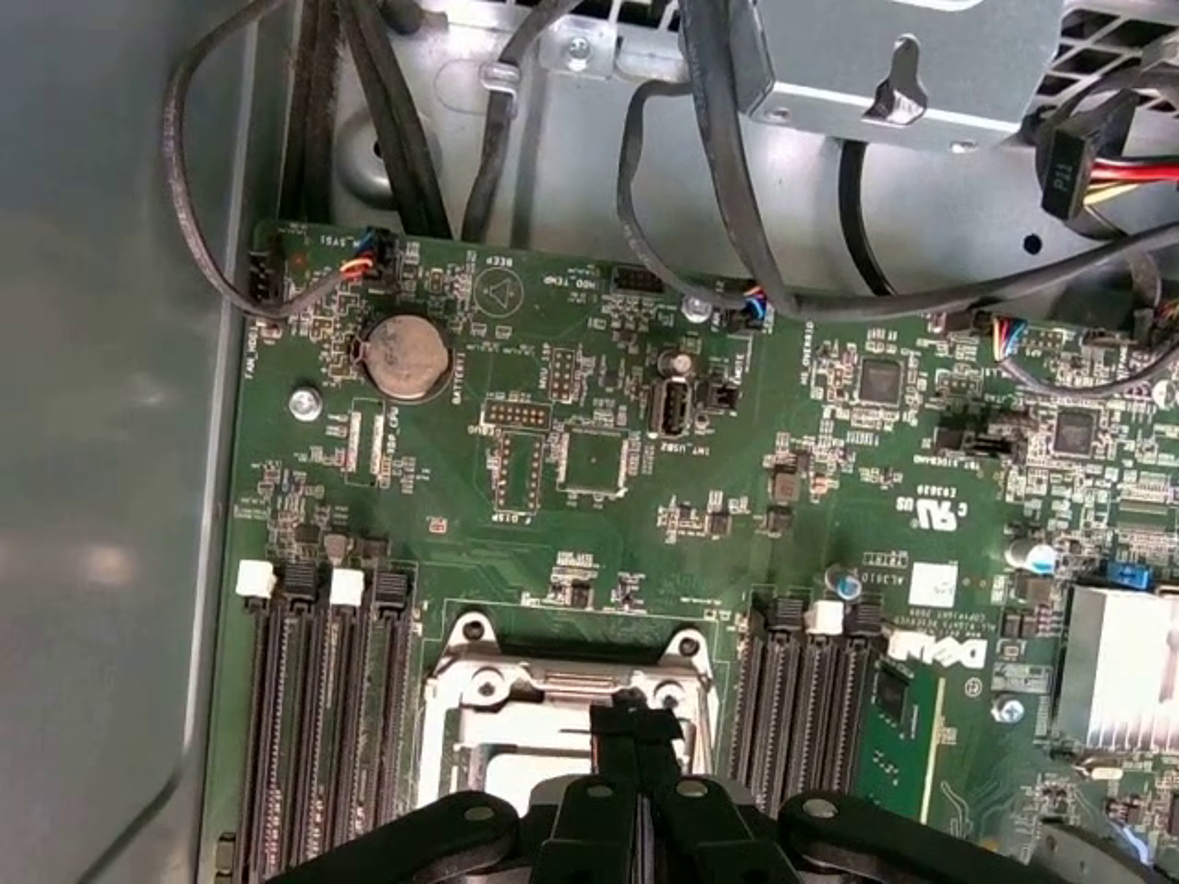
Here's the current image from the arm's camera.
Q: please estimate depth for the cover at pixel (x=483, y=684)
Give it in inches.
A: 7
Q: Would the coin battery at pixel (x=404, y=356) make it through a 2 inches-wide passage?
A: yes
